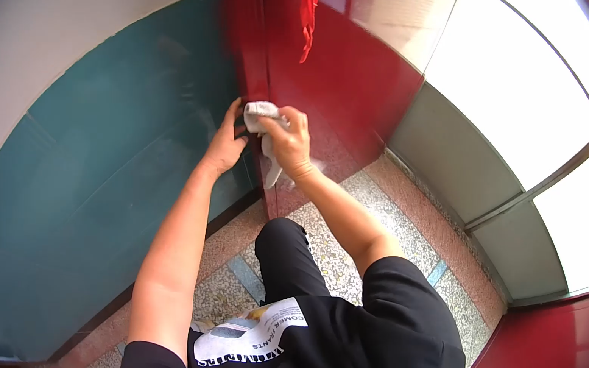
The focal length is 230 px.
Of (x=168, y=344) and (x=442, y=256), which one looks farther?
(x=442, y=256)

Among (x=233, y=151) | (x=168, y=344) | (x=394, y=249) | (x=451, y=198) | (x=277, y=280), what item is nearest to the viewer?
(x=168, y=344)

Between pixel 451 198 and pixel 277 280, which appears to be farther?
pixel 451 198

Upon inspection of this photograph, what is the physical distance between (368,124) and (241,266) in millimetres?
875

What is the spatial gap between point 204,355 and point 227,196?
0.84 m

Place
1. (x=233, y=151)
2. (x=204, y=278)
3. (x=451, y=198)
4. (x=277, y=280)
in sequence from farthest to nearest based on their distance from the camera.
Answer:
(x=451, y=198) → (x=204, y=278) → (x=277, y=280) → (x=233, y=151)

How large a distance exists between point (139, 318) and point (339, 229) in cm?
33.1

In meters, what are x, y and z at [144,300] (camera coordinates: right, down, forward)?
(-0.177, 0.134, 0.207)

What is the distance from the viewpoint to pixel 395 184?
1.08 m

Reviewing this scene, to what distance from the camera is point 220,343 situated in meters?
0.24

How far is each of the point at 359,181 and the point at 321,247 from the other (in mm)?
372

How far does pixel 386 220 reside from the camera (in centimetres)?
99.9

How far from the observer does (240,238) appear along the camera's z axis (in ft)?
3.16

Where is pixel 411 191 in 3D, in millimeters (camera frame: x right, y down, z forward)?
(588, 27, 1066)

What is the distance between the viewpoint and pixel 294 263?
19.65 inches

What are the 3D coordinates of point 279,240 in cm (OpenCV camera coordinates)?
(-3.3, 13.0, 52.4)

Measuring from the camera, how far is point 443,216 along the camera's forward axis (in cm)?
100.5

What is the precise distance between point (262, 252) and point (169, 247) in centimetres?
31.0

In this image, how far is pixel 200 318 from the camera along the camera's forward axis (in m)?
0.79

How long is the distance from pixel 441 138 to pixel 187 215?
98.6 centimetres

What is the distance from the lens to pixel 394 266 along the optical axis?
0.896 ft

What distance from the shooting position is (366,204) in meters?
1.04

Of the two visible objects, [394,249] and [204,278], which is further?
[204,278]
